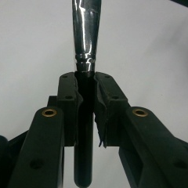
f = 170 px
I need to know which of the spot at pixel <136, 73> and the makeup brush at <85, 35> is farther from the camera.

spot at pixel <136, 73>

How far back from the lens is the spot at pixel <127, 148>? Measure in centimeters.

8

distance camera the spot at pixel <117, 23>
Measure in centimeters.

35

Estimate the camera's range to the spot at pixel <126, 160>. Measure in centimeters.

8

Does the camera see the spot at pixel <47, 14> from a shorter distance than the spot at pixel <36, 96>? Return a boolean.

false

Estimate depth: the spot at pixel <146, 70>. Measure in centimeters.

29

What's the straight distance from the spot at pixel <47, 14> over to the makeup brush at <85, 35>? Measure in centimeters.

28

